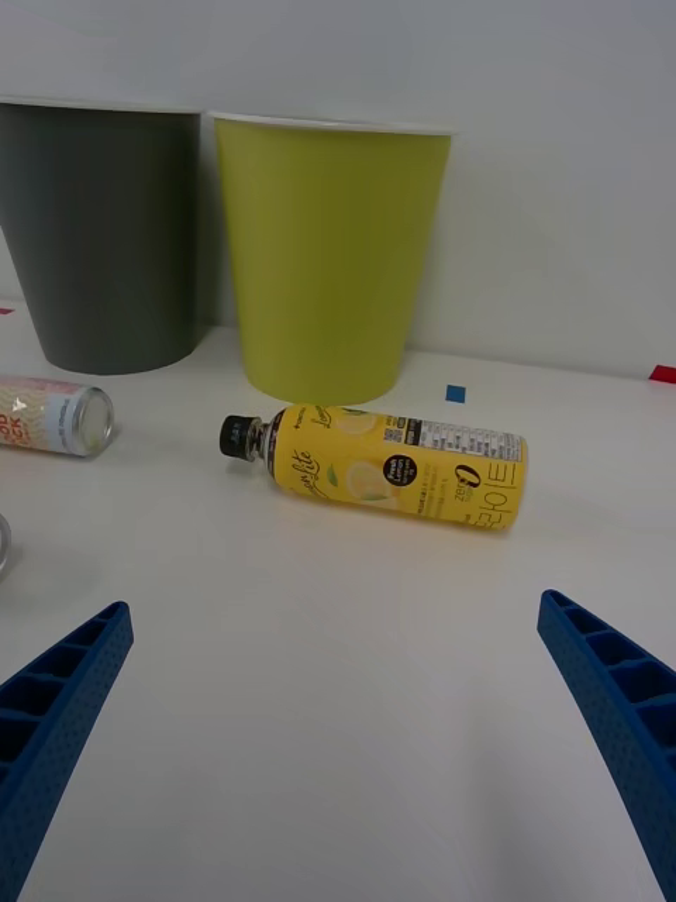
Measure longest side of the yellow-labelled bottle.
20.3 cm
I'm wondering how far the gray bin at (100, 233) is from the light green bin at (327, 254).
19.6 cm
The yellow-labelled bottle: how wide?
6.1 cm
